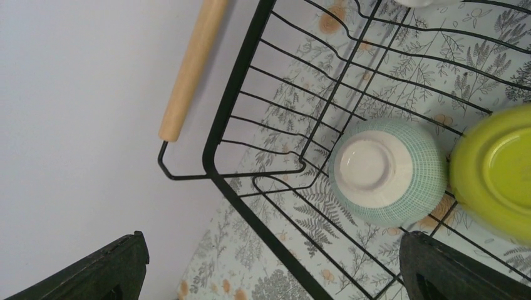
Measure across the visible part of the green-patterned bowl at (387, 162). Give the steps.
True size ≈ 10.1 cm
Opposite edges: (387, 119), (387, 226)
Size in the image = 226 - 119 = 107 px
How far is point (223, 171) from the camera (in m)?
0.461
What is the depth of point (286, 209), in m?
0.398
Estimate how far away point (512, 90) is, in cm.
23.8
